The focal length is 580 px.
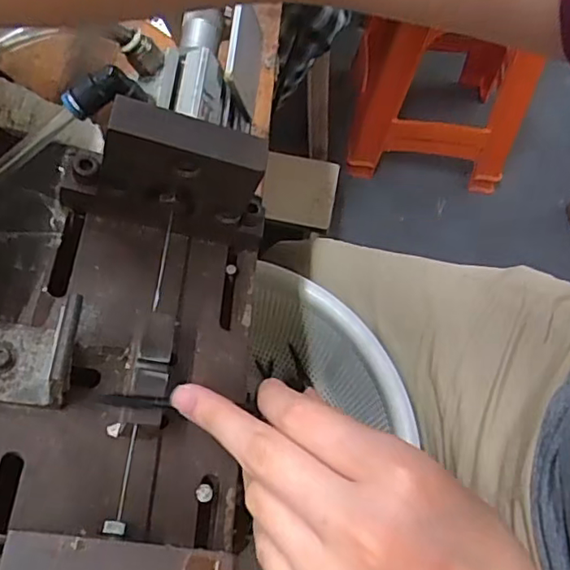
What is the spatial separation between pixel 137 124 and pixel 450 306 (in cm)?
34.0

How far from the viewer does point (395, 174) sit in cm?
129.9

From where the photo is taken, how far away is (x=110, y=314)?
28.0 cm

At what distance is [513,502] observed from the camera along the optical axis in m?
0.40

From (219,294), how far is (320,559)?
0.16 m

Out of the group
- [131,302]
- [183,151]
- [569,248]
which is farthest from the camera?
[569,248]

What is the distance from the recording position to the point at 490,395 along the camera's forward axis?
0.45m

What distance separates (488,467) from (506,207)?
3.218 feet

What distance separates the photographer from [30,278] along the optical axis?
0.27 m

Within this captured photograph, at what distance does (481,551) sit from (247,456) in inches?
3.19

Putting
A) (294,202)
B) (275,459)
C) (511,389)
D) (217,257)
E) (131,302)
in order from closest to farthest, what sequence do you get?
(275,459) → (131,302) → (217,257) → (511,389) → (294,202)

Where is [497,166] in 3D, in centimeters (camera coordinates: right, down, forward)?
(45.3, -25.3, 123.6)

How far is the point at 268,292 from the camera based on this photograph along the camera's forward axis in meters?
0.56

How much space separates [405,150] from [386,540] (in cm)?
114.5

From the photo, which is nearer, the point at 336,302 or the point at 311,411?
the point at 311,411

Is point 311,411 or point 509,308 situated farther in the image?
point 509,308

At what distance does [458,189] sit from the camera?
1.33 meters

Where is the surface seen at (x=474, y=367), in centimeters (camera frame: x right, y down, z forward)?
(15.3, 6.7, 46.8)

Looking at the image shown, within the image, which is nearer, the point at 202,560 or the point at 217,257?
the point at 202,560

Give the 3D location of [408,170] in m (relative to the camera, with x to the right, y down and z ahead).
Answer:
(0.276, -0.256, 1.295)

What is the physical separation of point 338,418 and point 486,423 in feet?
0.96

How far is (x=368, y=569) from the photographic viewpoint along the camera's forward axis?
169 millimetres

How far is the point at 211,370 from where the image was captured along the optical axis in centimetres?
28.9
